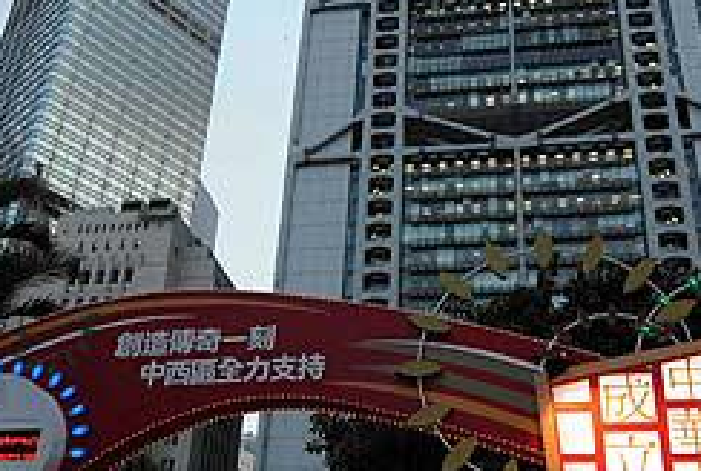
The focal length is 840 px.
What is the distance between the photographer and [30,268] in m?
15.6

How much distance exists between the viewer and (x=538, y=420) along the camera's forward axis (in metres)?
8.04

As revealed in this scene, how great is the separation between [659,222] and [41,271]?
60087 millimetres

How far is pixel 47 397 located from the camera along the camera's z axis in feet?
30.4

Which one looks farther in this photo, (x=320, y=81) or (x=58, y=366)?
(x=320, y=81)

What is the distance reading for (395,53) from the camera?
268 ft

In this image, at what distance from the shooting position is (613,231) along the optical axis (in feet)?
224

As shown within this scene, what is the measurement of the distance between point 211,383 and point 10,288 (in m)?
7.99

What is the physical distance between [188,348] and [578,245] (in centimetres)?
6298

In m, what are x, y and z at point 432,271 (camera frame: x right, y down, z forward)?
(6.91, 3.17, 69.33)

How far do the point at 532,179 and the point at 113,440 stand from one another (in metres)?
67.8

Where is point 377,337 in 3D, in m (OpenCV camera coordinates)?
(0.31, 1.13, 8.98)

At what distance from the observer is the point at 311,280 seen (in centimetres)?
6969

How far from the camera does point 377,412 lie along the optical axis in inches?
342

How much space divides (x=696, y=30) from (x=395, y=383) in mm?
77733

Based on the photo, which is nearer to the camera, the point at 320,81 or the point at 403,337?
the point at 403,337

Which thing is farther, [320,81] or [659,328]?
[320,81]

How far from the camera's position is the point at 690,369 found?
7731 millimetres

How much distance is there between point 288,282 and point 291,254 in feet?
9.66

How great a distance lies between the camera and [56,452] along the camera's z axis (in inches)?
349

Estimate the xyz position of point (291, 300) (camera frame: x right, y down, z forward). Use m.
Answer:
(-0.65, 0.76, 9.52)
